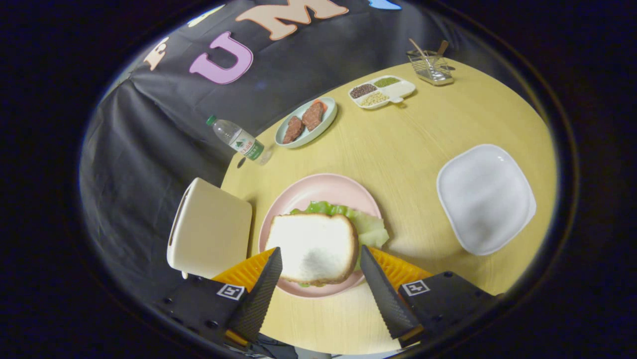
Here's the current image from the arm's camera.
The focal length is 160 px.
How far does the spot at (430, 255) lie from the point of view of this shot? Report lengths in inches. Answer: 5.6 in
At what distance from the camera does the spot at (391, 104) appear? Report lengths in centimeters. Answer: 30.8 cm
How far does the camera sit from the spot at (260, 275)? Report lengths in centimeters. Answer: 8.9 cm
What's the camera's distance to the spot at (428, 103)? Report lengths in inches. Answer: 9.8 in
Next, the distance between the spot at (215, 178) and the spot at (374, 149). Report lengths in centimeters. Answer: 85.1 cm
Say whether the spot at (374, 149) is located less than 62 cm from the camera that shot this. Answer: Yes
